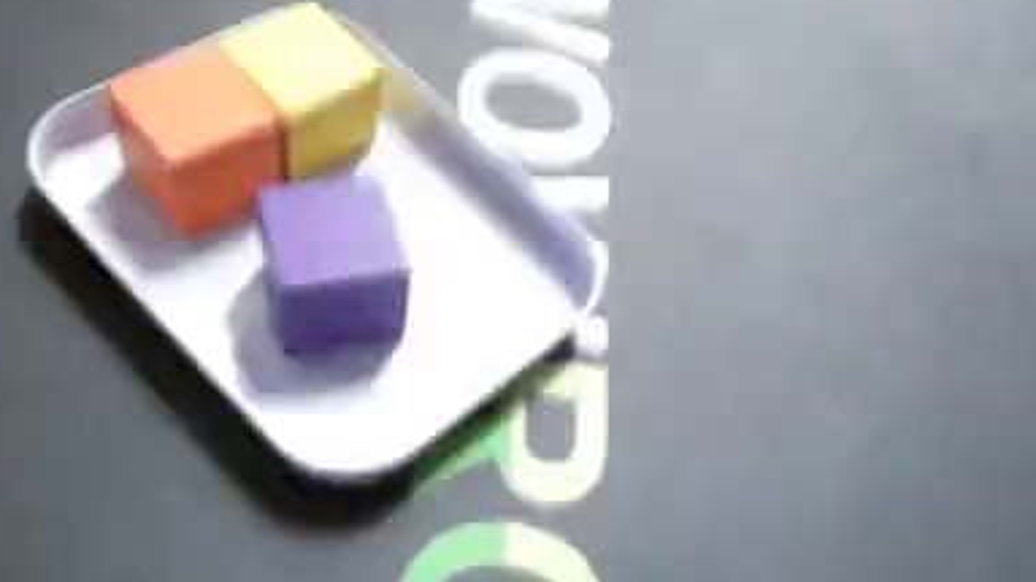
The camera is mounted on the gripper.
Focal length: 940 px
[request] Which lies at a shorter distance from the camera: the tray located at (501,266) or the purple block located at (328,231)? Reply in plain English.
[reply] The purple block.
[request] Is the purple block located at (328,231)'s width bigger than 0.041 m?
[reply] no
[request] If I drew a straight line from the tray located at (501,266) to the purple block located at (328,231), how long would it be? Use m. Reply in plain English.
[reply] Just about 0.041 m.
